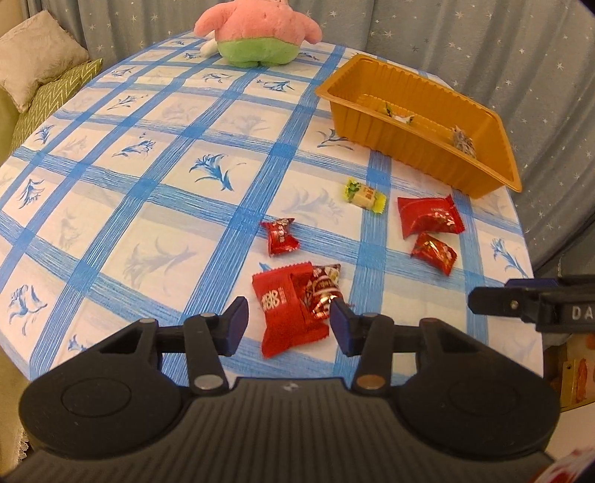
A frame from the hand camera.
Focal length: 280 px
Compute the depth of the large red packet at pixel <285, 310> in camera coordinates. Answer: Around 180 millimeters.
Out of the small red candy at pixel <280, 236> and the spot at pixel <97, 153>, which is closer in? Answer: Looks like the small red candy at pixel <280, 236>.
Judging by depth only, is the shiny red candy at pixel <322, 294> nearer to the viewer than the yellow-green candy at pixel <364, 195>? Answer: yep
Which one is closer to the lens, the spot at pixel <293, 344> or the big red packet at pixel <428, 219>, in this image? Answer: The spot at pixel <293, 344>, I think.
